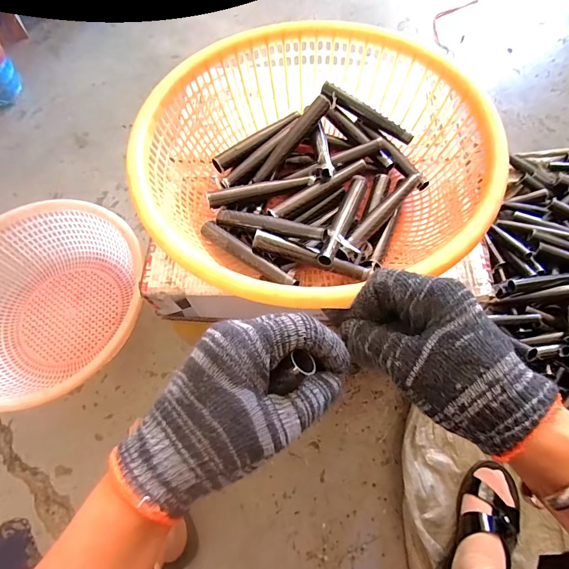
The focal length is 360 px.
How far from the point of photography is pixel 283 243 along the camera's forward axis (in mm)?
419

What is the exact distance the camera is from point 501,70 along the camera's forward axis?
40.16 inches

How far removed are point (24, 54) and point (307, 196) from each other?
1221 mm

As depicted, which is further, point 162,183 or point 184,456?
point 162,183

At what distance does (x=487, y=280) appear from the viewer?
450mm

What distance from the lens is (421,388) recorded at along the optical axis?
0.202m

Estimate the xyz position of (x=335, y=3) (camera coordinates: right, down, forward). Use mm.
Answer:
(163, -897, 1154)

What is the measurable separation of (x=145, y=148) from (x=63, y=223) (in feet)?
1.571

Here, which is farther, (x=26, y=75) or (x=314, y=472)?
(x=26, y=75)

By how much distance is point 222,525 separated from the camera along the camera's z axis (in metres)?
0.607

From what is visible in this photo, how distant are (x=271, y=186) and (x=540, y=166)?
2.406 ft

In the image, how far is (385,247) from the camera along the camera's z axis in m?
0.460

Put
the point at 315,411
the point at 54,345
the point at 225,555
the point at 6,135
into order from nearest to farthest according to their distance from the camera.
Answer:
1. the point at 315,411
2. the point at 225,555
3. the point at 54,345
4. the point at 6,135

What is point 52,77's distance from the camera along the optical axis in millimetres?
1070

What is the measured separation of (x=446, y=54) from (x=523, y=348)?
91.4 cm

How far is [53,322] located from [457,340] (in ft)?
2.695

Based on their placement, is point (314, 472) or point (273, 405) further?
point (314, 472)

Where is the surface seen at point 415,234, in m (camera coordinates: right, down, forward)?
(0.171, -0.065, 0.470)

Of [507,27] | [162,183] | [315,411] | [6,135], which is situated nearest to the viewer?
[315,411]

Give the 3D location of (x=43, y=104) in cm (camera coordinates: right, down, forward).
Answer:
(-68.3, -51.2, 102.5)

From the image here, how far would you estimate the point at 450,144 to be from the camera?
18.08 inches

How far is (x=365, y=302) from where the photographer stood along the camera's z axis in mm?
237

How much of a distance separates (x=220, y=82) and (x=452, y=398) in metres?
0.488
